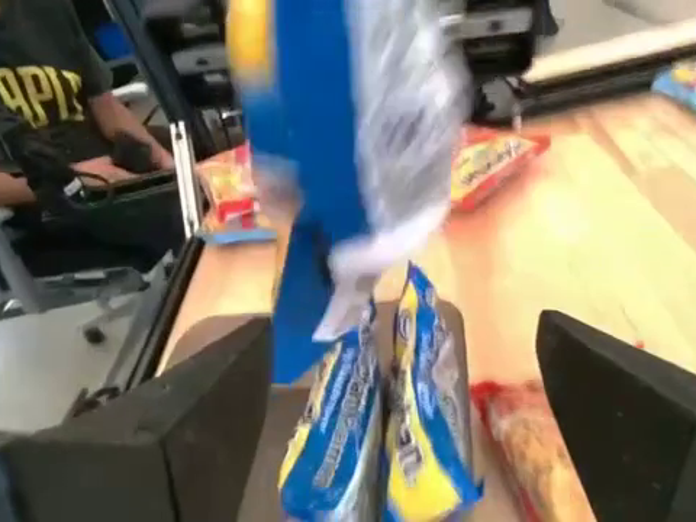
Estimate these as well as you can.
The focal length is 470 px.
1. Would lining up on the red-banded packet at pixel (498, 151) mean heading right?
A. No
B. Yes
B
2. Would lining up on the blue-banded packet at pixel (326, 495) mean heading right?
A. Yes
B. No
B
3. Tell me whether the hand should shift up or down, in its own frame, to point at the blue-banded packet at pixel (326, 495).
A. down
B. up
A
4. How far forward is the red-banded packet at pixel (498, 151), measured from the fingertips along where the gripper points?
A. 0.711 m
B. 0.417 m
B
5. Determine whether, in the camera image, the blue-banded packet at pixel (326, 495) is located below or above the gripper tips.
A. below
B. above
A
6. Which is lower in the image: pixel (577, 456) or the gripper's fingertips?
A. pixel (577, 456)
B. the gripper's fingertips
A
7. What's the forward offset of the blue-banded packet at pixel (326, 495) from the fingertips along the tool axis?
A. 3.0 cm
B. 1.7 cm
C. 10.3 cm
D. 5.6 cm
D
